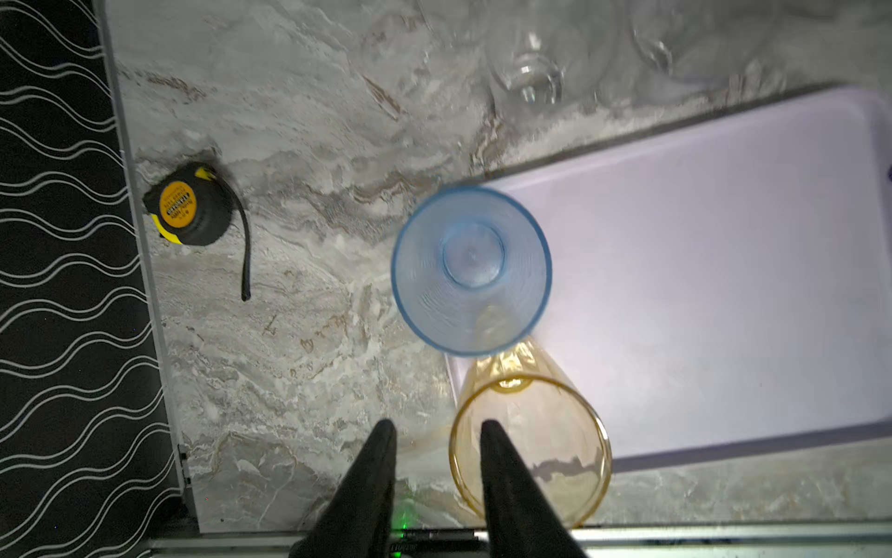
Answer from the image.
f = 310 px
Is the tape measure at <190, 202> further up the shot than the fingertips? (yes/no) Yes.
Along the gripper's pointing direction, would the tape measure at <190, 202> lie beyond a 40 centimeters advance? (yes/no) no
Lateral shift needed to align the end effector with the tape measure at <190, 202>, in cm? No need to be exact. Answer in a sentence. Relative to the jaws, the side-to-side position of the tape measure at <190, 202> is 24 centimeters left.
